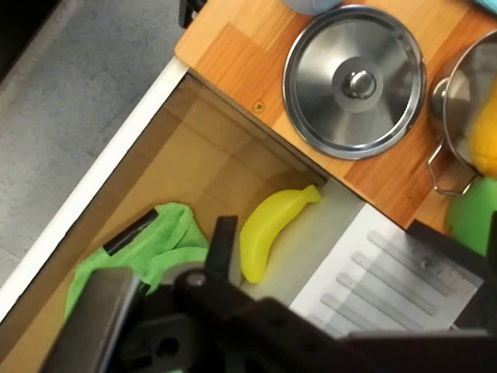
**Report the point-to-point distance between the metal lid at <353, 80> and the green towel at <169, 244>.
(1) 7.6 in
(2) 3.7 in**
(1)

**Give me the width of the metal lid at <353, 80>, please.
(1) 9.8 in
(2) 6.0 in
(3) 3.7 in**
(3)

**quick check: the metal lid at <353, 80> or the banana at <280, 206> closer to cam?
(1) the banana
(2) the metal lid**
(2)

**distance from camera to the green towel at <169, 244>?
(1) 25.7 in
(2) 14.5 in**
(2)

